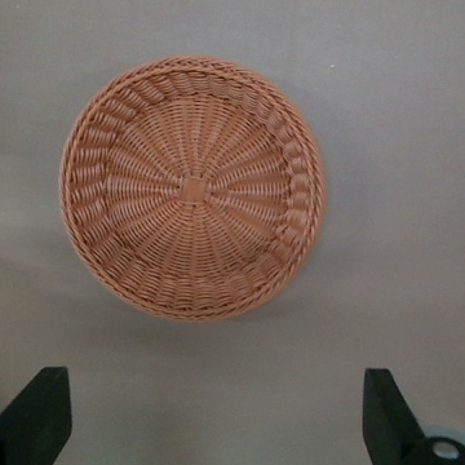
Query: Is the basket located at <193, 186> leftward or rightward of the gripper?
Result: Left
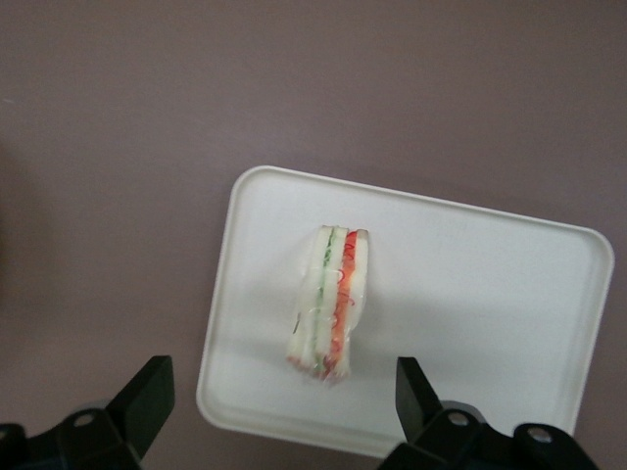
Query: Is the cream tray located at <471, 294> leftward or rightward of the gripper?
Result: Right
